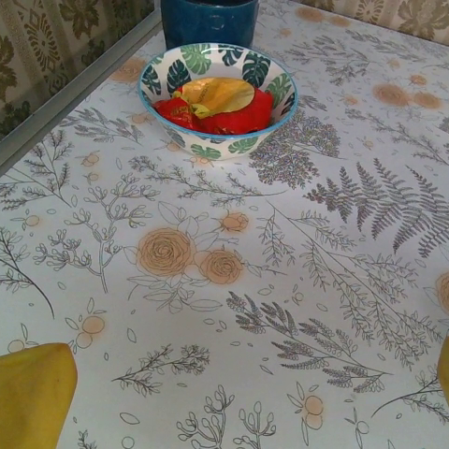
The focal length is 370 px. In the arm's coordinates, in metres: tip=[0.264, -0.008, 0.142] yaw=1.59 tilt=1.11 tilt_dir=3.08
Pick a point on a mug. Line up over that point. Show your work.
Mug: at (209, 19)
Spot straight below the gripper: (220, 432)
Offset right in the image ≈ -0.028 m
Offset up in the image ≈ 0.289 m
Image right, in the arm's axes = (cos(yaw), sin(yaw)) = (cos(1.59), sin(1.59)) = (-0.019, 1.000)
Image up, in the arm's axes = (-sin(yaw), cos(yaw)) = (-1.000, -0.019)
Move = offset right × image right + offset up × image up = -0.028 × (-0.019, 1.000) + 0.289 × (-1.000, -0.019) = (-0.288, -0.033) m
Target = tip + move = (0.264, -0.008) + (-0.288, -0.033) = (-0.024, -0.041) m
Distance to move = √((-0.288)² + (-0.033)²) = 0.290 m
Lined up before the move (within 0.02 m)? 0.290 ≥ 0.02, so no
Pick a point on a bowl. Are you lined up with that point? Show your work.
Bowl: at (217, 98)
Spot straight below the gripper: (220, 432)
Offset right in the image ≈ -0.016 m
Offset up in the image ≈ 0.226 m
Image right, in the arm's axes = (cos(yaw), sin(yaw)) = (cos(1.59), sin(1.59)) = (-0.019, 1.000)
Image up, in the arm's axes = (-sin(yaw), cos(yaw)) = (-1.000, -0.019)
Move = offset right × image right + offset up × image up = -0.016 × (-0.019, 1.000) + 0.226 × (-1.000, -0.019) = (-0.226, -0.020) m
Target = tip + move = (0.264, -0.008) + (-0.226, -0.020) = (0.038, -0.028) m
Distance to move = √((-0.226)² + (-0.020)²) = 0.227 m
Lined up (within 0.02 m)? 0.227 ≥ 0.02, so no
